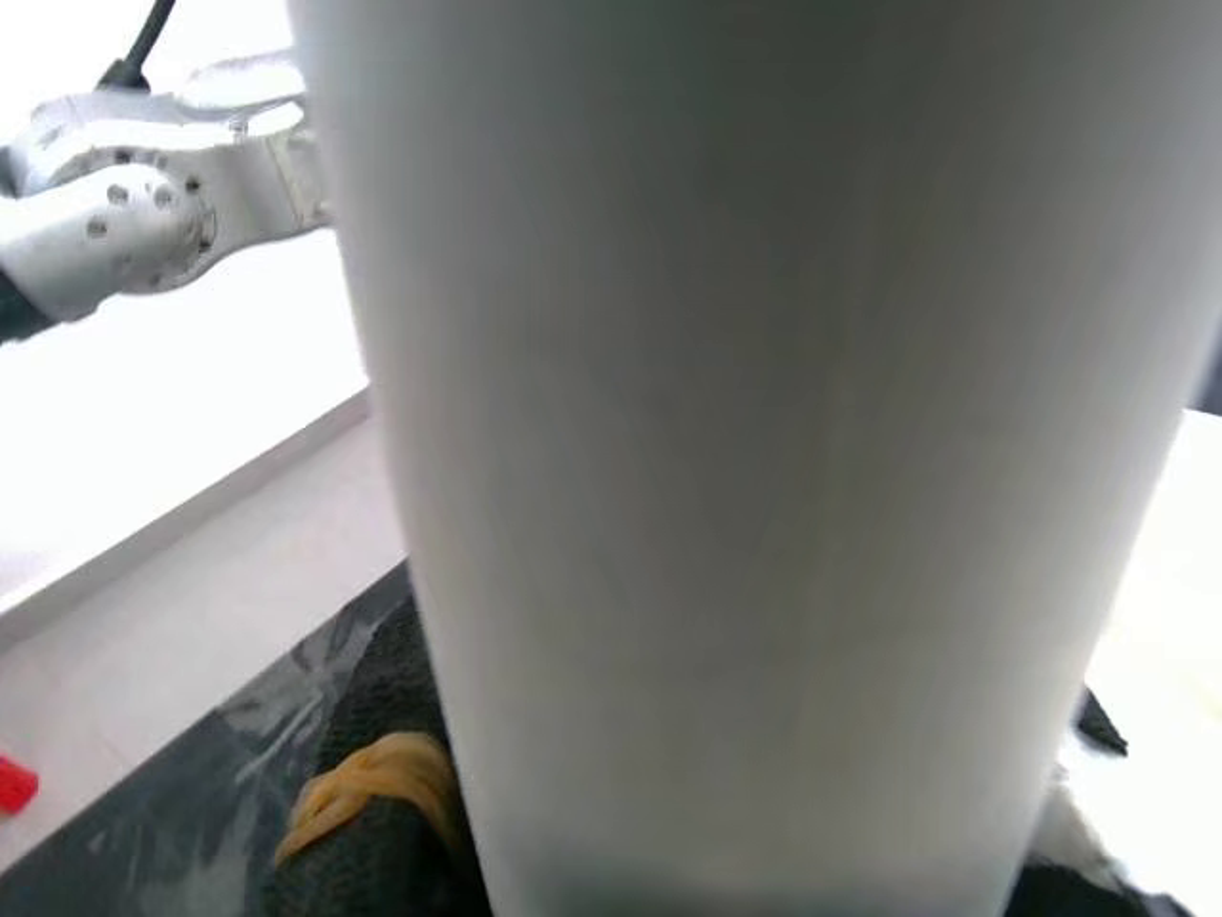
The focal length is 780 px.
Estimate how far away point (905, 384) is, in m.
0.049
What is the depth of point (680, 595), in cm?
5.4
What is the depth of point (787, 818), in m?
0.061
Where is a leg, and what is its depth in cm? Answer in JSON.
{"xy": [764, 438], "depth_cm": 5.1}
